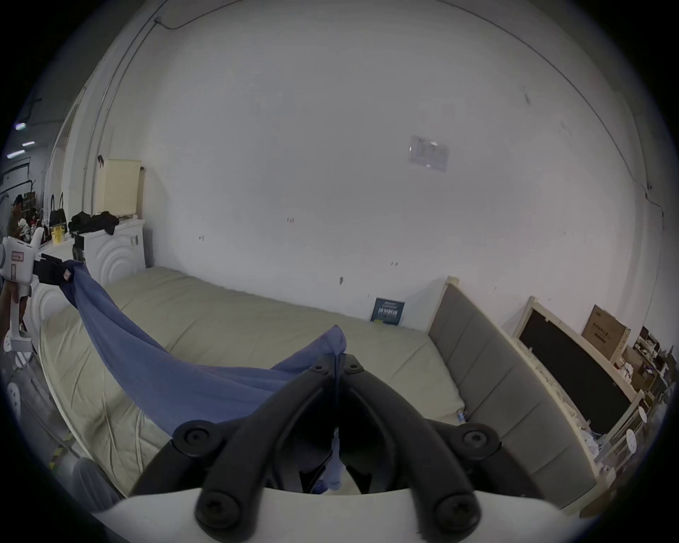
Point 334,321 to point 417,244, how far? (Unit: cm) The distance is about 61.5 cm.
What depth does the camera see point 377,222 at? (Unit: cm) The camera is 102.9 cm from point 377,222.
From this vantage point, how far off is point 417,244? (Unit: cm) Its depth is about 103.8 cm.
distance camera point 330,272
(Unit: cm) Roughly 113.4 cm.
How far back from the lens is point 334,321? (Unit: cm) About 105.4 cm.
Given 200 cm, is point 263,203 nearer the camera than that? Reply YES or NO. YES.
